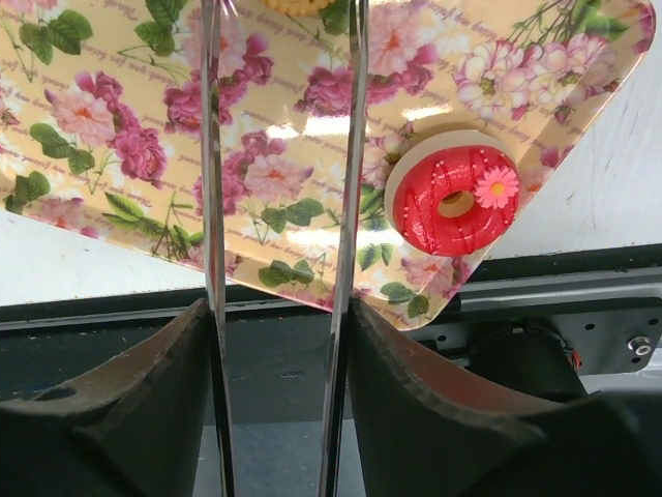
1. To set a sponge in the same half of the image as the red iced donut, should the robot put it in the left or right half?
right
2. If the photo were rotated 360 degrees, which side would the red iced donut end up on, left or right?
right
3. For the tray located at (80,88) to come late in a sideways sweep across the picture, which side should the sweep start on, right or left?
right
